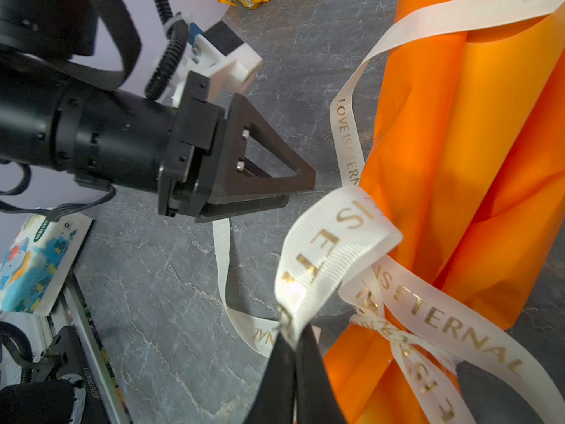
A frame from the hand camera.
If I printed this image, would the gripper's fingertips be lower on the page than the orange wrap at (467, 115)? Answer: Yes.
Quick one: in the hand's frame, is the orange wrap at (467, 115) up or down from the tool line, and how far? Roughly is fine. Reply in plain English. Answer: Should be 52 mm up.
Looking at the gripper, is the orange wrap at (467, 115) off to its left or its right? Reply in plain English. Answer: Right, judging by the image.
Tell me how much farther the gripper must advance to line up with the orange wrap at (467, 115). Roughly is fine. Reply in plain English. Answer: Around 99 mm forward.
